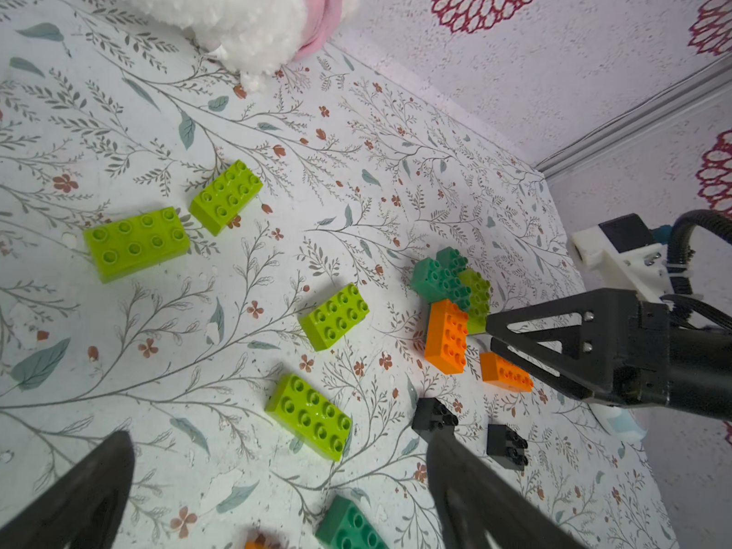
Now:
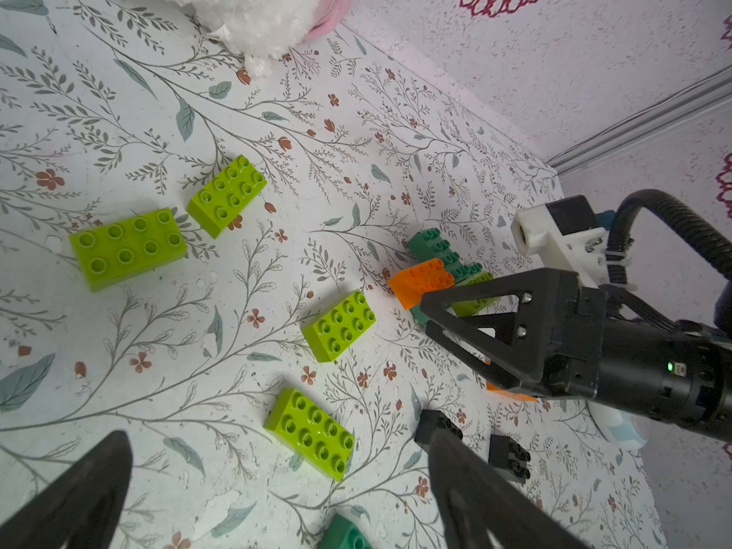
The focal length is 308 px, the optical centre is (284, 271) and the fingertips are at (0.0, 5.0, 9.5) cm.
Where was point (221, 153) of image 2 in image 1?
[220, 160]
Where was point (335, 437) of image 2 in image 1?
[332, 418]
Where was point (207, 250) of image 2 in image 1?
[208, 247]
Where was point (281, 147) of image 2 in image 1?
[276, 154]
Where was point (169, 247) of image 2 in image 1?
[174, 241]
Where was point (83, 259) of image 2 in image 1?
[96, 251]
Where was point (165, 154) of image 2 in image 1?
[169, 160]
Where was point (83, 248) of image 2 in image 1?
[96, 241]
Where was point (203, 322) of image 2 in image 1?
[205, 312]
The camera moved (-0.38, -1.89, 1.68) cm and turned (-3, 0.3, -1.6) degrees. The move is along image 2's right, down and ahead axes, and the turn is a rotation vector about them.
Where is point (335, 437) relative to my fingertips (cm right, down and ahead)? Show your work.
Same point in image 1: (332, 418)
Lens distortion: small
Corrected for the turn = (332, 418) rotated by (3, -0.3, 1.6) degrees = (325, 400)
Shift in y = 400 - 437 = -37 px
Pixels from centre = 400 - 271 = 129 px
Depth = (focal length * move down - pixels from centre * move ahead) / shift = (308 * (-1.89) - 129 * 1.68) / (-37) = (-582.12 - 216.72) / (-37) = -798.84 / (-37) = 21.6 cm
Right of the camera: about 3.6 cm
Down from the camera: about 10.9 cm
From the fingertips = (right, down, depth) - fingertips = (3.6, 10.9, 21.6) - (0.0, 5.0, 9.5) = (3.6, 5.9, 12.1) cm
Between the fingers? no
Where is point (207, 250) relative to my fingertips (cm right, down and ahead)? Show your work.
Same point in image 1: (208, 247)
Lens distortion: small
Corrected for the turn = (208, 247) rotated by (3, -0.3, 1.6) degrees = (207, 228)
Shift in y = 228 - 250 = -22 px
Pixels from centre = 228 - 271 = -43 px
Depth = (focal length * move down - pixels from centre * move ahead) / shift = (308 * (-1.89) - (-43) * 1.68) / (-22) = (-582.12 - (-72.24)) / (-22) = -509.88 / (-22) = 23.2 cm
Right of the camera = (x - centre x) * depth / focal length = (207 - 284) * 23.2 / 308 = -5.8 cm
Down from the camera = (y - centre y) * depth / focal length = (250 - 271) * 23.2 / 308 = -1.6 cm
From the fingertips = (right, down, depth) - fingertips = (-5.8, -1.6, 23.2) - (0.0, 5.0, 9.5) = (-5.8, -6.6, 13.7) cm
Between the fingers? no
